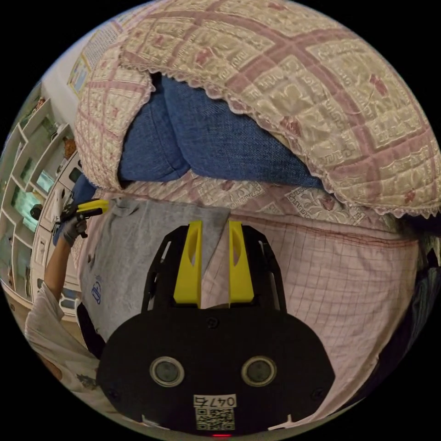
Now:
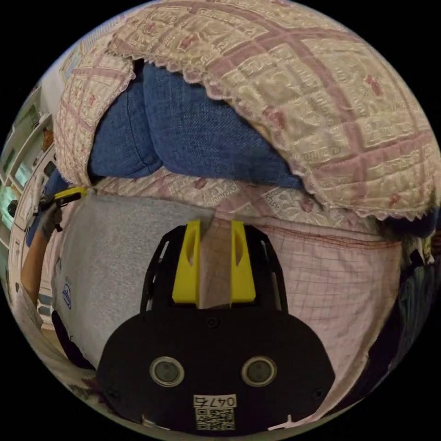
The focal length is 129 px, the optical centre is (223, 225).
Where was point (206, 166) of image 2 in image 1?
[232, 170]
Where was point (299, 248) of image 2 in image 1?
[320, 245]
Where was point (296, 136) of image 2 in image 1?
[312, 142]
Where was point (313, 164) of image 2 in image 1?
[329, 167]
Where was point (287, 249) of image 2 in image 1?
[309, 246]
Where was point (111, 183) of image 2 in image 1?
[142, 187]
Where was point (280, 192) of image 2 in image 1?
[302, 191]
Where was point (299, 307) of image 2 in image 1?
[319, 301]
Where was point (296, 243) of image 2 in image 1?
[317, 240]
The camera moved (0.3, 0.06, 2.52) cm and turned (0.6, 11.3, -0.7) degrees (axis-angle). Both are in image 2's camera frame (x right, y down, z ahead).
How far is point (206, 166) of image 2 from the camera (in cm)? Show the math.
Same point in image 1: (232, 170)
Lens distortion: small
With the camera's turn undone = (232, 170) rotated by (-0.6, -11.3, 0.7) degrees = (207, 171)
Disparity in y = 171 - 166 = 5 px, too small to triangulate
Depth by eye ≈ 21.3 cm
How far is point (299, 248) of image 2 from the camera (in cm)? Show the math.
Same point in image 1: (320, 245)
Lens distortion: too large to triangulate
Depth by eye ≈ 18.8 cm
